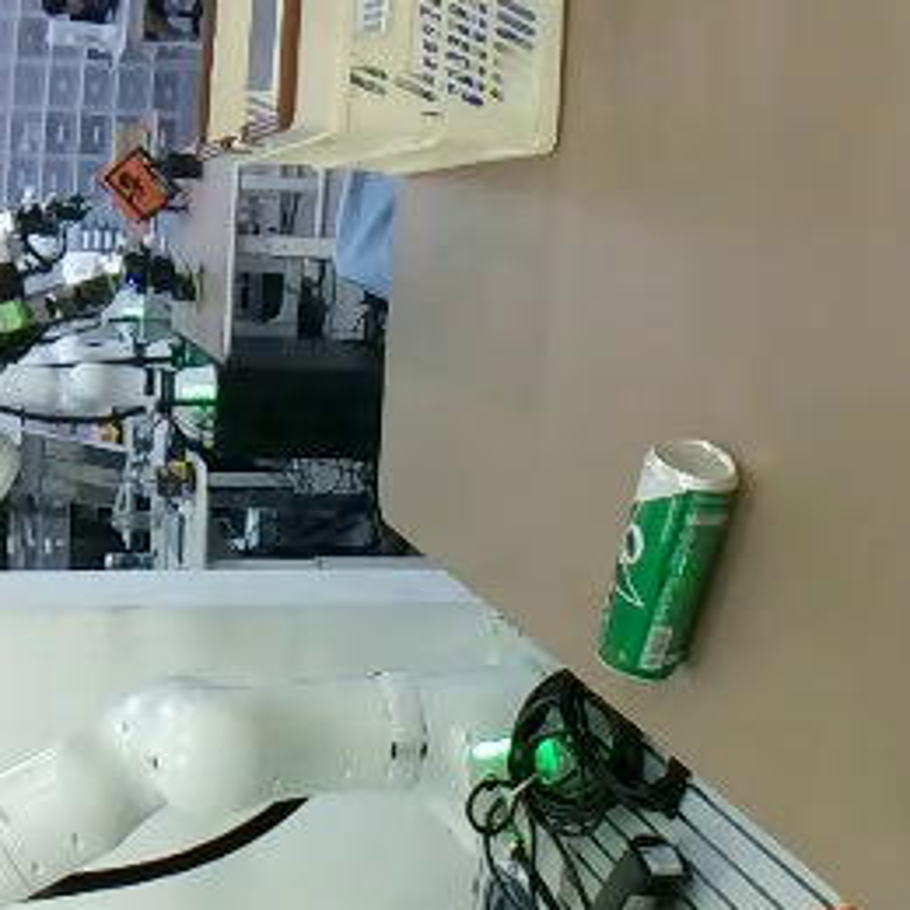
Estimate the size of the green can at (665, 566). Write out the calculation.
True size: about 13.9 cm
Endpoints: (637, 677), (698, 443)
Size in the image = sqrt((698 - 637)^2 + (677 - 443)^2) = 242 px
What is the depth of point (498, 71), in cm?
84.2
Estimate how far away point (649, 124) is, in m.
0.742
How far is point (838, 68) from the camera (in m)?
0.556
